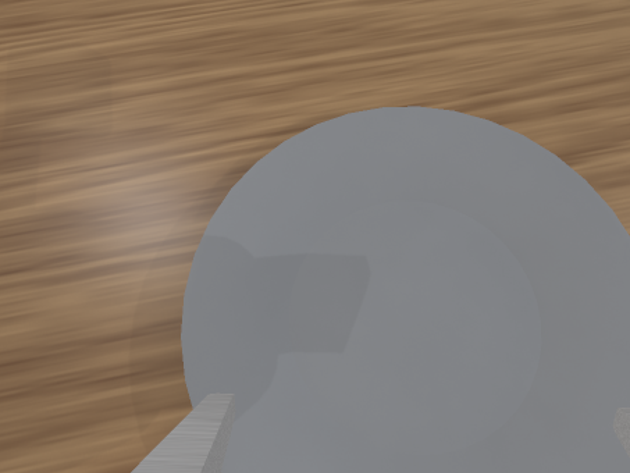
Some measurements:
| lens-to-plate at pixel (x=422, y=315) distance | 0.209 metres |
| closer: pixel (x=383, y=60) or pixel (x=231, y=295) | Pixel (x=231, y=295) |
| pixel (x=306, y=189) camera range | 0.222 metres |
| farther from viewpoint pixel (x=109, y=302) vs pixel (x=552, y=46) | Pixel (x=552, y=46) |
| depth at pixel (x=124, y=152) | 0.244 metres |
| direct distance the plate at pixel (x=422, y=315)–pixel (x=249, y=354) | 0.076 metres |
